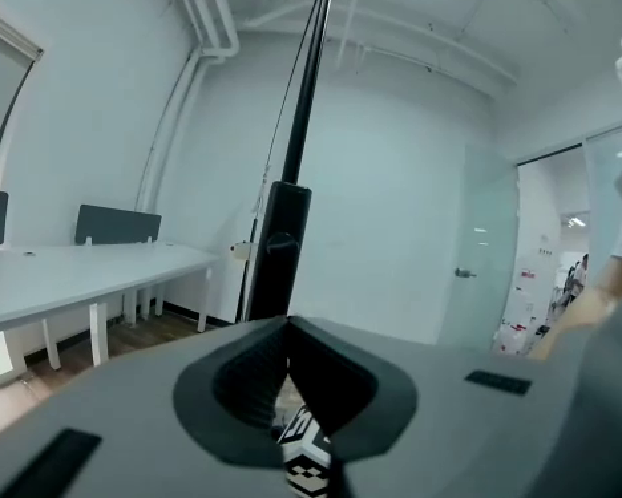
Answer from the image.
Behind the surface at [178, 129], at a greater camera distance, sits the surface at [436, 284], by 0.58m.
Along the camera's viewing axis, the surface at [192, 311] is 1.85m out.
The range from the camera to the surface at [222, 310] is 1.86m.
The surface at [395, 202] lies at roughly 1.91m from the camera.
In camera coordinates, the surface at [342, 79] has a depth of 1.74m.
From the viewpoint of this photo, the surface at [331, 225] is 1.87m away.
